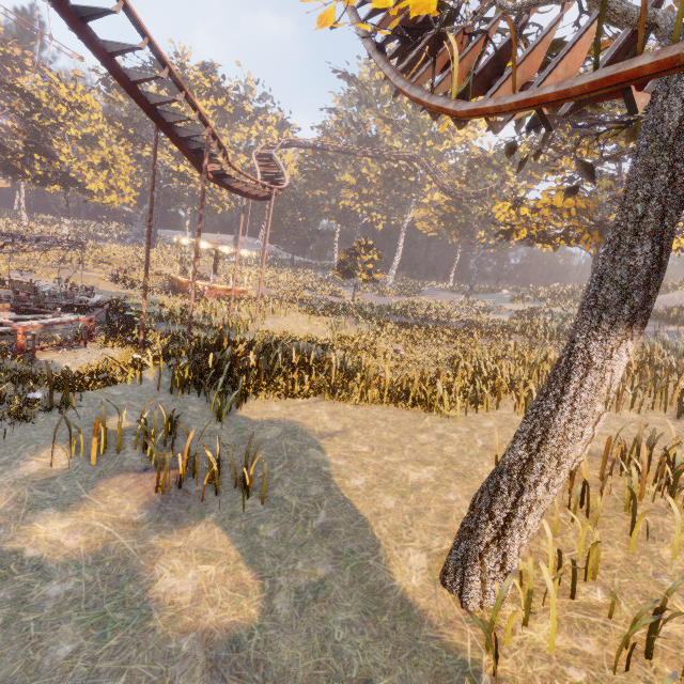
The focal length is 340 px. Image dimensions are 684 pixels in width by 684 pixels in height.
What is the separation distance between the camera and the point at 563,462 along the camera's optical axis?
3855mm

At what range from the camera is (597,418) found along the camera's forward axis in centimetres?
373

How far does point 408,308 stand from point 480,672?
30996 mm

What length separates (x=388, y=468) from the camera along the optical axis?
791cm

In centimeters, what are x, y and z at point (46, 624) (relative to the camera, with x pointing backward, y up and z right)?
(-398, -329, -344)

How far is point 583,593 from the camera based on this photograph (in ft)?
15.9

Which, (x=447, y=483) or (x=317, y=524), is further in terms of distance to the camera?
(x=447, y=483)

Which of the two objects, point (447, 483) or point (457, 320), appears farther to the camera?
point (457, 320)

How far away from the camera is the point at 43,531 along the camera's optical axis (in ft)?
16.9

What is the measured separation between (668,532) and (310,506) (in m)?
6.36

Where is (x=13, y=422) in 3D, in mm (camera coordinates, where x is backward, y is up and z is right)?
(-7211, -1701, -6929)

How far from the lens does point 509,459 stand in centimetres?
422

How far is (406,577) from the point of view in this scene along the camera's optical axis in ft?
16.7

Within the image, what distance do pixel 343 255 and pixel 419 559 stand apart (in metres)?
36.4

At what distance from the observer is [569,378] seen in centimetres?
380

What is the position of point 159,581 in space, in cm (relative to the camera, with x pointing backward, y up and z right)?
(-471, -331, -251)

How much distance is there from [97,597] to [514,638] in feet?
17.4

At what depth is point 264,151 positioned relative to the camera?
43.5 meters

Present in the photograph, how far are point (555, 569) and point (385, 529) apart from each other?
8.66 ft

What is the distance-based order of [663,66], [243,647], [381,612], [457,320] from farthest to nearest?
[457,320] → [381,612] → [243,647] → [663,66]

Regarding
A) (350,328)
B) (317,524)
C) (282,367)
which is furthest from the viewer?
(350,328)

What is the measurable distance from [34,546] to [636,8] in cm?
1007

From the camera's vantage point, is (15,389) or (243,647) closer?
(243,647)
